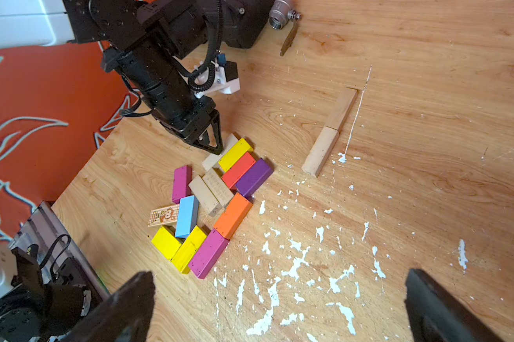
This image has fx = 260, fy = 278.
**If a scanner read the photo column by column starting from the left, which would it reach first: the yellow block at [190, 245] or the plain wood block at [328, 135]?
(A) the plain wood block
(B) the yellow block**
(B) the yellow block

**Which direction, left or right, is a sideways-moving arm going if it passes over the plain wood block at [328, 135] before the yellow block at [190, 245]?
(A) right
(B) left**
(B) left

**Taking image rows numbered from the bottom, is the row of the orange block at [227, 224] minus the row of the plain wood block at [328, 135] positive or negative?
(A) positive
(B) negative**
(B) negative

